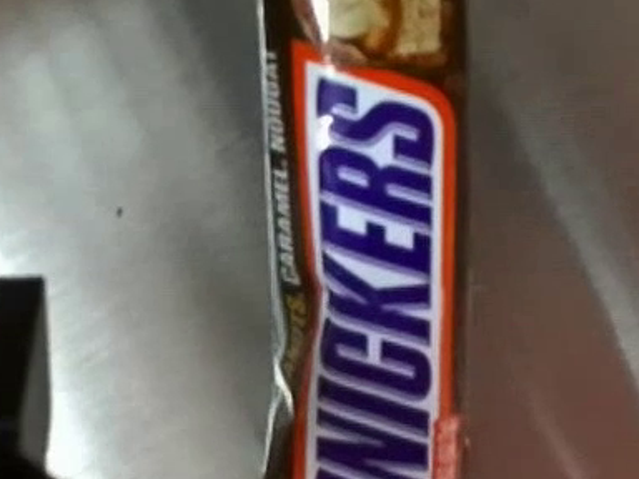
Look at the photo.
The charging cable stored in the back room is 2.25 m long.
How far does the camera sit from the surface at (252, 376)? Answer: 21.8 centimeters
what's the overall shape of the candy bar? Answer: It's a long, narrow bar, roughly rectangular.
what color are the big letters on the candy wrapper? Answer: dark blue-purple
Find the distance between the surface at (252, 376) and the surface at (573, 461). Answer: 5.9 centimeters
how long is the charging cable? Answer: 2.25 m
How far is it from the surface at (318, 50) over to the brown packet at (373, 227)? Answer: 2.8 centimeters
Along the viewing direction, how far away is the brown packet at (373, 227)? Answer: 18.7 centimeters
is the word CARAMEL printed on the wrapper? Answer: yes, along its side
